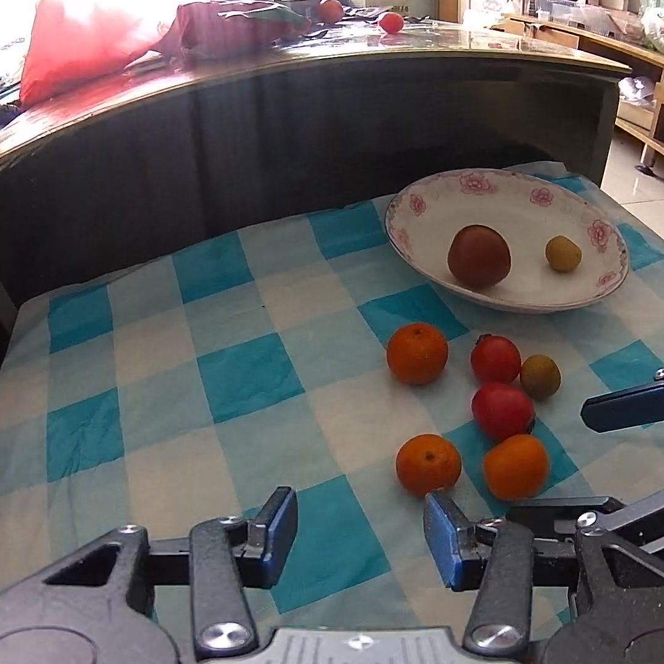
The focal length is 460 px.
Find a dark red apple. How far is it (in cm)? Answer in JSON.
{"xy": [478, 256], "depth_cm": 27.7}
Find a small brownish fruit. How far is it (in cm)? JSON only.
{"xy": [540, 377], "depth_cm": 24.1}
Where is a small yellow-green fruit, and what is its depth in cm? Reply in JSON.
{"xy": [562, 253], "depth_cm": 29.8}
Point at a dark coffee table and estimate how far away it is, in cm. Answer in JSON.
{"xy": [294, 104], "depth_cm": 28.4}
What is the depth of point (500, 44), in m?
0.329
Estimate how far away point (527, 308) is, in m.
0.251
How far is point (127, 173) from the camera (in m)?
0.274
